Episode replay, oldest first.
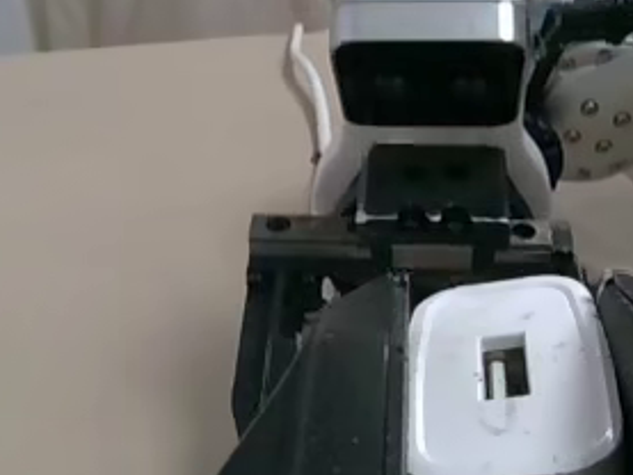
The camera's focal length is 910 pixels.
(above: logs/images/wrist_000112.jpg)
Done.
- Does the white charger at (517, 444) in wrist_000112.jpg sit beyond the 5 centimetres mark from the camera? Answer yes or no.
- Yes.
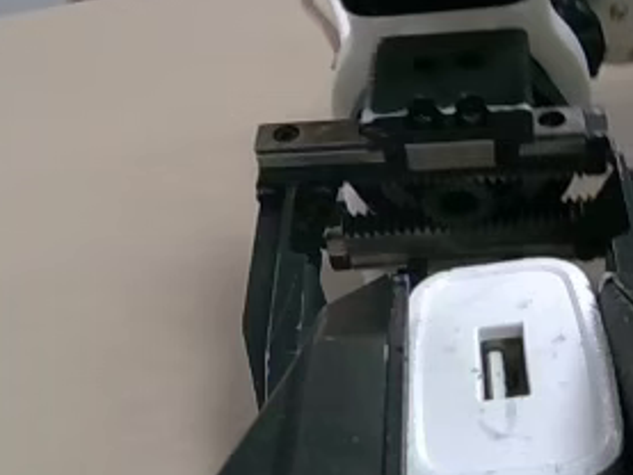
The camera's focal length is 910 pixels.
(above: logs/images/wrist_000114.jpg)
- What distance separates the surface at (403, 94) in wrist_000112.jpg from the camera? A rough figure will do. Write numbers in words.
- Twenty-one centimetres.
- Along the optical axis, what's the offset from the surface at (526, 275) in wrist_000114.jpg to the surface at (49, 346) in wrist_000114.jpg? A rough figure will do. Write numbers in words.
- Seventeen centimetres.
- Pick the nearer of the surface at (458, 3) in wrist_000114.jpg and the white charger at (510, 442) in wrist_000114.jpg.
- The white charger at (510, 442) in wrist_000114.jpg.
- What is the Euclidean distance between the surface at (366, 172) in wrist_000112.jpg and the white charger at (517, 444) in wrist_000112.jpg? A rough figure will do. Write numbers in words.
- Fifteen centimetres.
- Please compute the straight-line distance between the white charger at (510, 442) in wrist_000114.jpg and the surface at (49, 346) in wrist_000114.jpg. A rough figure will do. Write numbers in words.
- Twenty-two centimetres.
